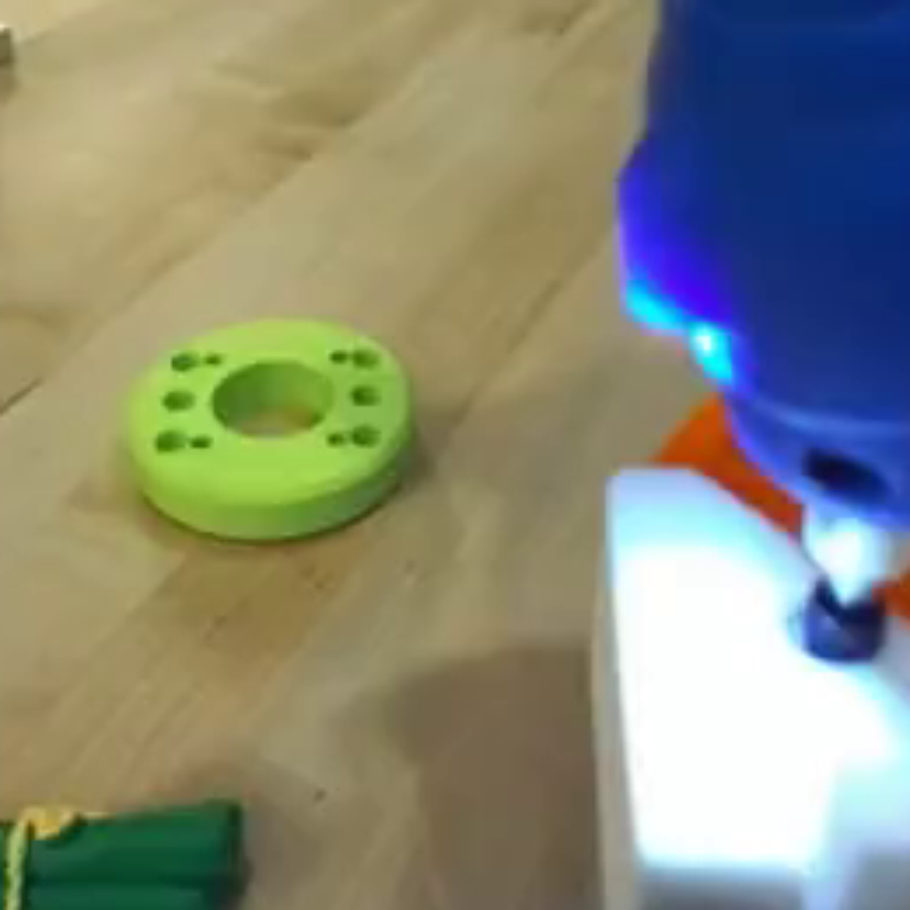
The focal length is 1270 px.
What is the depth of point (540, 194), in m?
0.551
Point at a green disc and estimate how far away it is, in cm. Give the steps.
Location: (271, 418)
Opposite edges: (127, 432), (411, 432)
Apparent span = 411 - 127 = 284 px
Real span ≈ 8.5 cm
Distance = focal length · real span / apparent span = 1270 · 8.5 / 284 = 38.0 cm
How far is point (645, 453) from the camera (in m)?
0.418
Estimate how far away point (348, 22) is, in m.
0.682
